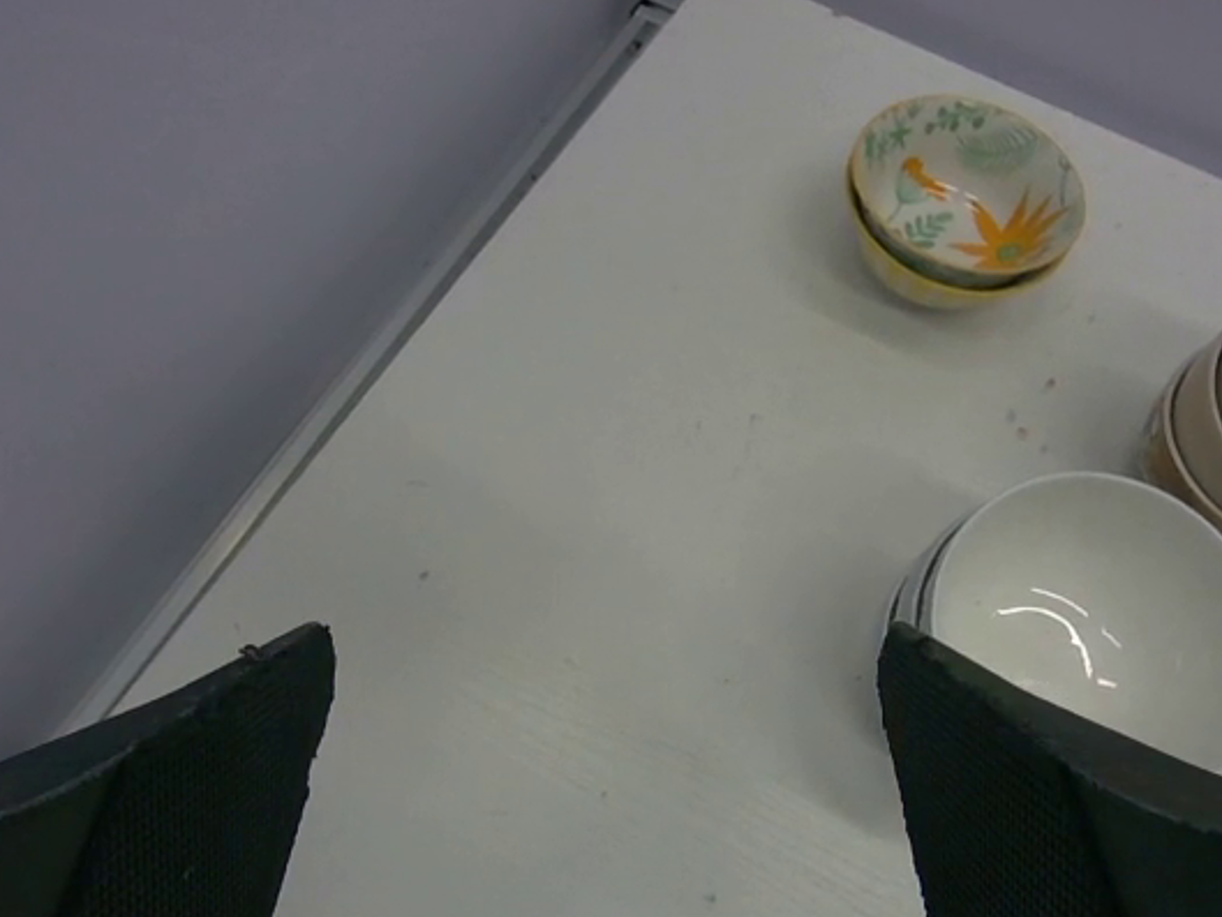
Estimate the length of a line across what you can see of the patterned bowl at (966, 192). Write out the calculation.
True span ≈ 12.6 cm
Edge pixels: (872, 120), (1059, 260)
Span in pixels = √((1059 − 872)² + (260 − 120)²) = 234 px
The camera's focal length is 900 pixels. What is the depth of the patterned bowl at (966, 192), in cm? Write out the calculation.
Depth = focal length × true span ÷ span in pixels = 900 × 12.6 ÷ 234 = 48.5 cm
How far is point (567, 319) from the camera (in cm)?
48.3
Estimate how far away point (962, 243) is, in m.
0.50
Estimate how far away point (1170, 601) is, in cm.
34.5
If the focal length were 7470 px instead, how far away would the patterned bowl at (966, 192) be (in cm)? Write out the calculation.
Depth = focal length × true span ÷ span in pixels = 7470 × 12.6 ÷ 234 = 402.2 cm
